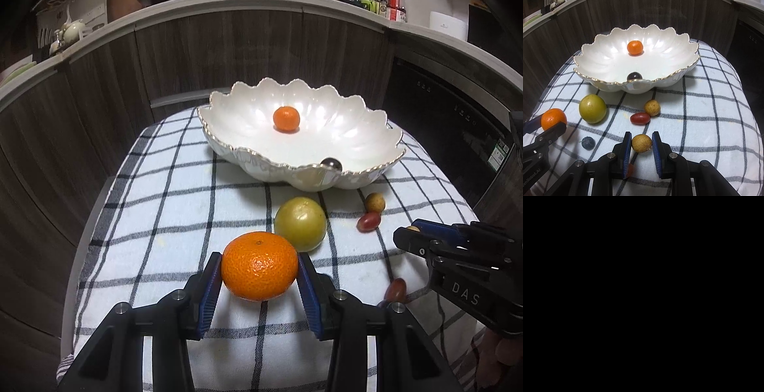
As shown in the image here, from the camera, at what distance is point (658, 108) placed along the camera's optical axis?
16.3 cm

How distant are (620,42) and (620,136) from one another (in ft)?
0.930

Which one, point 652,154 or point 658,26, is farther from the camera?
point 658,26

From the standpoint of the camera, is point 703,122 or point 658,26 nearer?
point 703,122

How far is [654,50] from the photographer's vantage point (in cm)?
29.9

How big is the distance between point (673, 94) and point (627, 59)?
15.7cm

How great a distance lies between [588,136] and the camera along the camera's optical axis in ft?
0.518

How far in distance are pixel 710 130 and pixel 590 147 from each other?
192mm

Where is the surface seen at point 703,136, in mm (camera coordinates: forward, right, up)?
(143, 95, -57)

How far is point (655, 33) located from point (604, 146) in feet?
1.088

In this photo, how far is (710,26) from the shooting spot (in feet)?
1.614

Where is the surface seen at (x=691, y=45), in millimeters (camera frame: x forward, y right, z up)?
(216, 111, 124)

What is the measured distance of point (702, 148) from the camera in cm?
13.1

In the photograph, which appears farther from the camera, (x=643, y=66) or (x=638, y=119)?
(x=643, y=66)

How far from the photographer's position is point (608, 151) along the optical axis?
14.2 centimetres

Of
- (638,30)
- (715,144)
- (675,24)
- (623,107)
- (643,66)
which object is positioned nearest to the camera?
(715,144)

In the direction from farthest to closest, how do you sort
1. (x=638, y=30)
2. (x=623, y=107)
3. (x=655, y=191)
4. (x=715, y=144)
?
(x=638, y=30)
(x=623, y=107)
(x=715, y=144)
(x=655, y=191)

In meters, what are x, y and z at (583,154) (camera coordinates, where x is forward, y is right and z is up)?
(0.136, -0.096, -0.089)

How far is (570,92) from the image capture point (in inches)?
8.96

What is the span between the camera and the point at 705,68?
0.804 ft

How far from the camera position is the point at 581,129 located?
166 millimetres

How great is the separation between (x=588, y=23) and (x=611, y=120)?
0.827m

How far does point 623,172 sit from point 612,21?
2.689 feet
